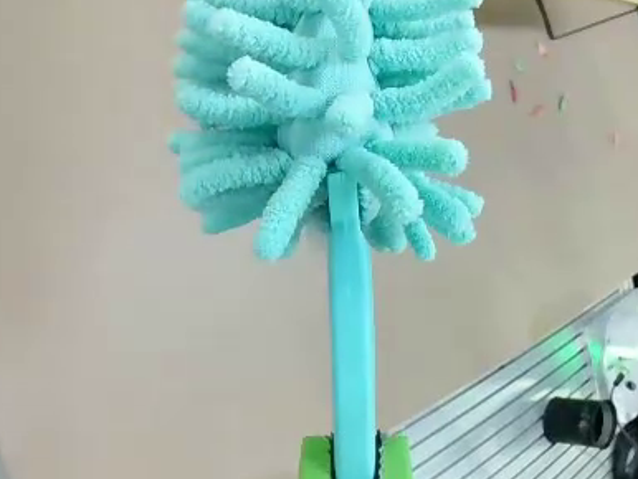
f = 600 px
* **the point at column 83, row 448 distance from viewpoint (centimetres):** 40.6
* **the point at column 319, row 170 depth (from camera) (centimetres):** 13.2
* **distance the duster near column 328, row 52 to the point at column 516, row 68 (centimetres):** 70.3
* **depth of the point at column 531, row 255 (centimetres):** 71.8
* **the duster near column 328, row 52 depth value (centimetres):** 12.6
* **depth of the point at column 61, row 71 (centimetres):** 43.2
* **measured depth of the point at column 523, row 217 (centimetres):** 71.7
* **measured distance the point at column 61, row 71 to the point at column 83, row 448 (centimetres):** 29.1
